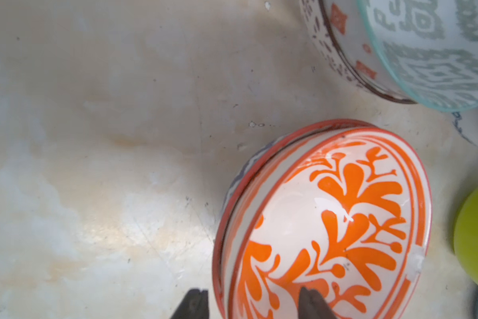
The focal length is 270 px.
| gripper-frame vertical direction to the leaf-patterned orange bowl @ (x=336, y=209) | Down. |
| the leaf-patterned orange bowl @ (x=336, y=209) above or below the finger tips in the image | Above. |
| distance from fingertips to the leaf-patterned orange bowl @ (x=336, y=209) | 3.5 inches. |
